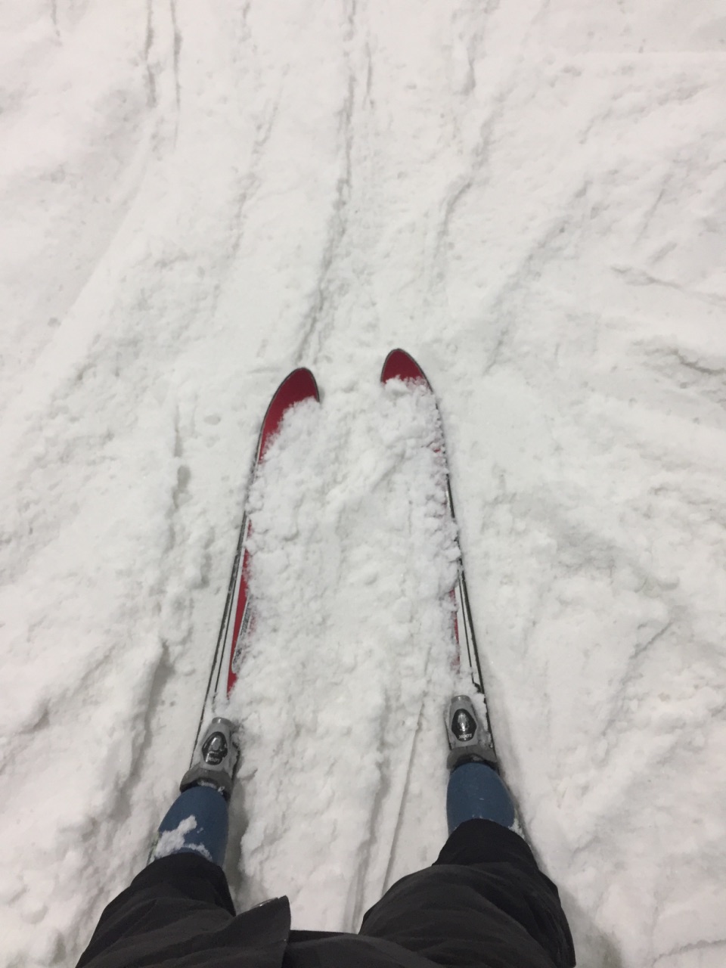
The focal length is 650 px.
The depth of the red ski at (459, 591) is 43 in.
